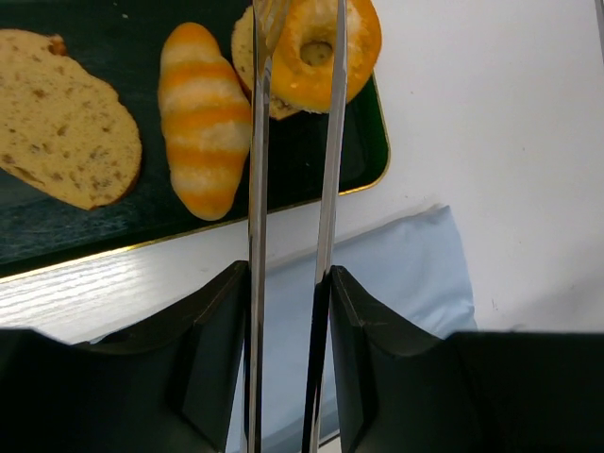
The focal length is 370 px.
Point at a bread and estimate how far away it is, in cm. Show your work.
Location: (70, 142)
Edges: (70, 58), (70, 204)
Size in pixels = 204 - 58 = 146 px
True size ≈ 8.6 cm
Depth = focal length * true size / size in pixels = 370 * 8.6 / 146 = 21.8 cm
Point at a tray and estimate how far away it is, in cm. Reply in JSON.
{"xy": [116, 38], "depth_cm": 24.7}
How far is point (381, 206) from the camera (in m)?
0.331
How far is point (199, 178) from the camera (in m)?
0.241
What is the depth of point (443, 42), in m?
0.355
